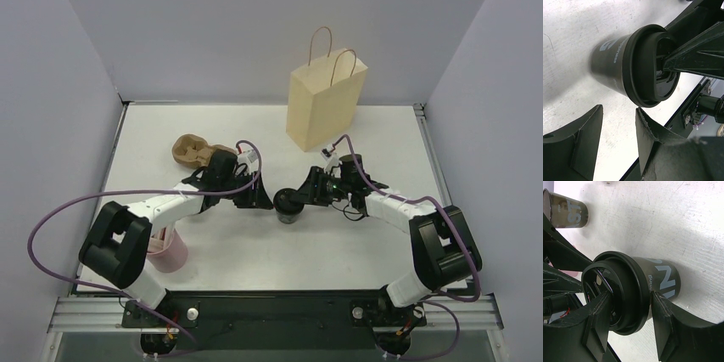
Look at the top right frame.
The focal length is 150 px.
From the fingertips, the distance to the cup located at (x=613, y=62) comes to 0.05 meters.
